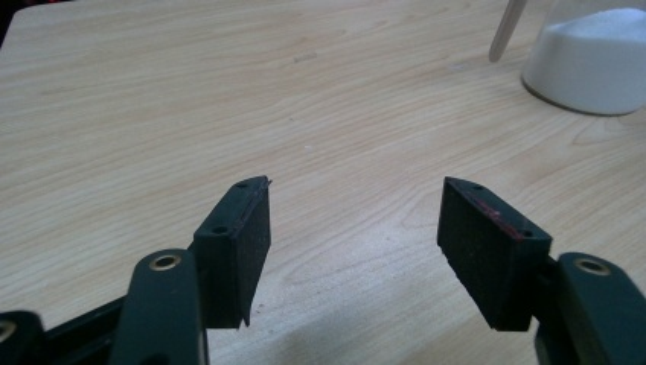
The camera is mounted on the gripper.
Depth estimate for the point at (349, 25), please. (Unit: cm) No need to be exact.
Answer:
34
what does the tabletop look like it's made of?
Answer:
It looks like wood or a wood-effect laminate.
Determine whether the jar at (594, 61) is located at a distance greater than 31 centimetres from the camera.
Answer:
No.
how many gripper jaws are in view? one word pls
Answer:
Two
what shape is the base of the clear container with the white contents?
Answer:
round
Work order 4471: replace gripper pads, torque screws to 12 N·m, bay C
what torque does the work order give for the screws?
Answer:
12 N·m
